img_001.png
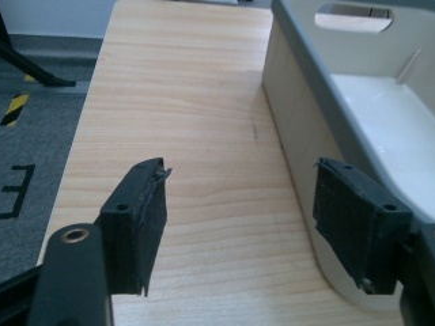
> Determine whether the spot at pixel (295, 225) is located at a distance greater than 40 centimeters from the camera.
no
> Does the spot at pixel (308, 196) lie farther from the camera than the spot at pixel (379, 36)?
no
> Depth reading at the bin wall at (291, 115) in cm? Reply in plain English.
Depth: 22.5 centimeters.
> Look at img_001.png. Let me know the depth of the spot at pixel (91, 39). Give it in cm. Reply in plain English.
132.6 centimeters from the camera.
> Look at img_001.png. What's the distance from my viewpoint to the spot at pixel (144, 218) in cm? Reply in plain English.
Estimated at 7.5 centimeters.
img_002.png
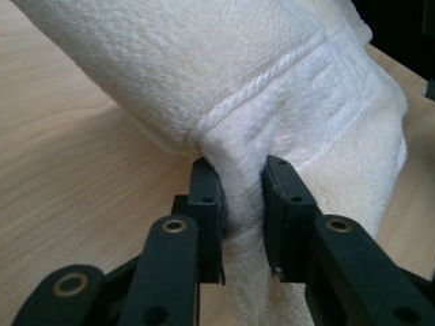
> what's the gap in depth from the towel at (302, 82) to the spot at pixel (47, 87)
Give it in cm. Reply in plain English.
The spot at pixel (47, 87) sits 9.4 centimeters further back.
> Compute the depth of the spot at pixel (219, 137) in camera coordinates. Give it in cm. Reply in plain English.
Around 8.9 centimeters.
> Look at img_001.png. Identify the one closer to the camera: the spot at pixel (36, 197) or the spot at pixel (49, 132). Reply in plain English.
Pretty sure it's the spot at pixel (36, 197).
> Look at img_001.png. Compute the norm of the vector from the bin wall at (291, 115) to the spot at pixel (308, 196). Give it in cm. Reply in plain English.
I'd say 6.4 centimeters.
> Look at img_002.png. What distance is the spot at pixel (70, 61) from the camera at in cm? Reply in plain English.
Roughly 23.5 centimeters.
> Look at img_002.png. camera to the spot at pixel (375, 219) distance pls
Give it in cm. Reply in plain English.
It's roughly 13.5 centimeters from the lens.
